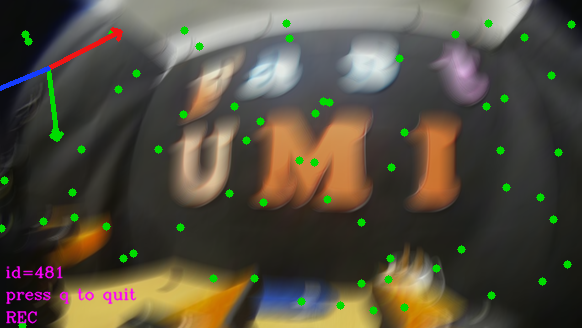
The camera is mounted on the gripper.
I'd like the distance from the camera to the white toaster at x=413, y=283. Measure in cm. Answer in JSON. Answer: {"value_cm": 33.6}
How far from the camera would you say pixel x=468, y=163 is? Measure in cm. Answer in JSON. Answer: {"value_cm": 51.9}
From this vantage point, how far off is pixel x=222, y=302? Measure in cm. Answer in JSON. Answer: {"value_cm": 9.4}
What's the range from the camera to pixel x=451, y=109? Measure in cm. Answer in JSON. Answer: {"value_cm": 58.2}
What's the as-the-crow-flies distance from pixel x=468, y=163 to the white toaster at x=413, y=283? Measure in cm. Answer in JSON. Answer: {"value_cm": 47.4}
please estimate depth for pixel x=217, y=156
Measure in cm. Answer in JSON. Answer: {"value_cm": 75.6}
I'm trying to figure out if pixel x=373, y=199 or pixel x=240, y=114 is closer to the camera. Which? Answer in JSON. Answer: {"value": "pixel x=373, y=199"}
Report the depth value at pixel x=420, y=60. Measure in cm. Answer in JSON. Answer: {"value_cm": 67.5}
